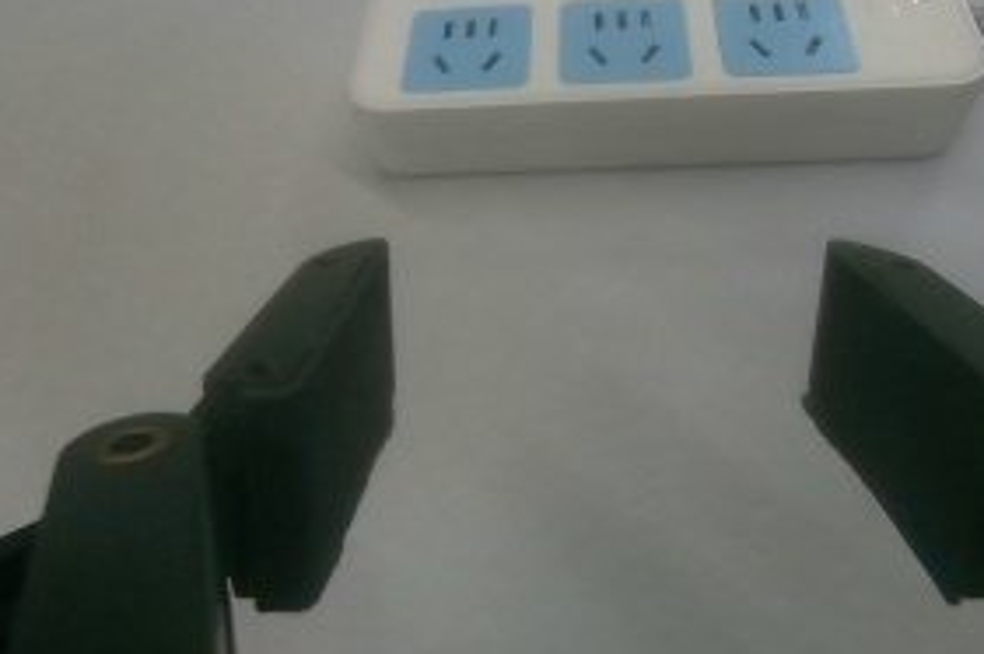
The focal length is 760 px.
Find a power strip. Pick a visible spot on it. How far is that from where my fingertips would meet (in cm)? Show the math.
Where the fingertips would meet: pixel (598, 285), depth ≈ 11.2 cm
Power strip: pixel (768, 43), depth ≈ 19.9 cm
Ahead = object depth - fingertip depth = 19.9 - 11.2 = 8.7 cm
Right of the fingertips ≈ 5.2 cm
Down from the fingertips ≈ -5.8 cm
Total distance = √(ahead² + right² + down²) = √(8.7² + 5.2² + (-5.8)²) = 11.7 cm
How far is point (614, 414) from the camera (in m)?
0.176
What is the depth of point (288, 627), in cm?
15.6
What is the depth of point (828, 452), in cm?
16.7
